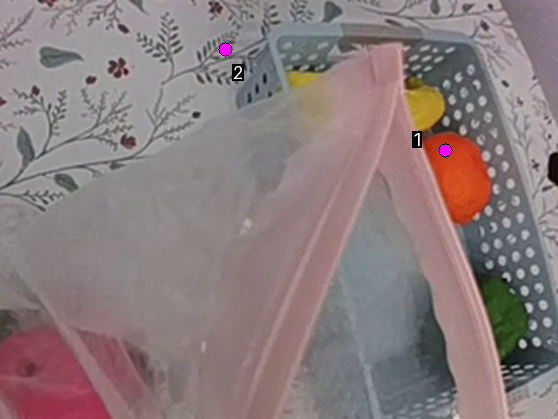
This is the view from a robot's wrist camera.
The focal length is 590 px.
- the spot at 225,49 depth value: 47.0 centimetres
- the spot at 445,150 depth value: 46.3 centimetres
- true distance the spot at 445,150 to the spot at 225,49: 19.4 centimetres
